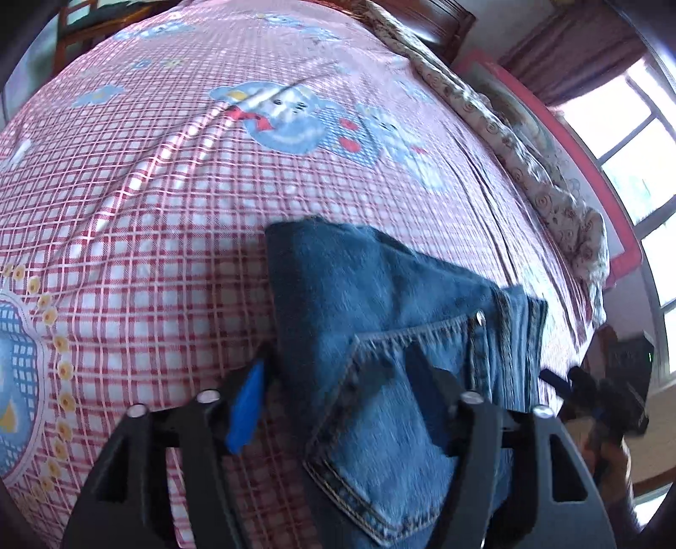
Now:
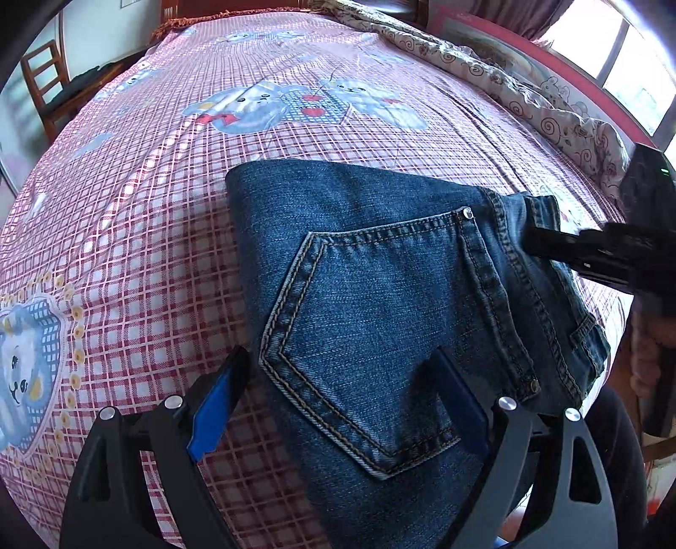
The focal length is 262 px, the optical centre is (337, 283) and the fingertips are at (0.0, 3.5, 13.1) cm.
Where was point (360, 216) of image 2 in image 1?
[398, 319]
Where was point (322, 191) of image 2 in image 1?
[372, 286]
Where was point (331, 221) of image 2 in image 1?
[374, 323]
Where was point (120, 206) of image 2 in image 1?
[122, 204]
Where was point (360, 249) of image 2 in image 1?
[395, 354]
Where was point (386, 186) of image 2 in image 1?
[424, 286]
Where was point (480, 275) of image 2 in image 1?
[476, 379]
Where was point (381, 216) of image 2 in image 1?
[414, 319]
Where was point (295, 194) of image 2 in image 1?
[348, 287]
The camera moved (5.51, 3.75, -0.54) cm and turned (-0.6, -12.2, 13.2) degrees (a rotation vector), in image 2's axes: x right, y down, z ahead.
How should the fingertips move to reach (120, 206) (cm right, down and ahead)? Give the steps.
Same point in image 1: (122, 204)
Lens distortion: too large to triangulate
Depth ≈ 13.9 cm
Right of the camera ≈ -16.4 cm
Down from the camera ≈ -5.9 cm
From the fingertips = (right, down, depth) - fingertips = (-16.4, -5.9, 13.9) - (0.0, 3.5, 13.1) = (-16.4, -9.4, 0.8) cm
Between the fingers? no
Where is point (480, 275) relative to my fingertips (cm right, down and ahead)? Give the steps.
Same point in image 1: (476, 379)
Lens distortion: too large to triangulate
Depth ≈ 12.5 cm
Right of the camera ≈ 7.7 cm
Down from the camera ≈ -0.4 cm
From the fingertips = (right, down, depth) - fingertips = (7.7, -0.4, 12.5) - (0.0, 3.5, 13.1) = (7.7, -3.9, -0.6) cm
Between the fingers? no
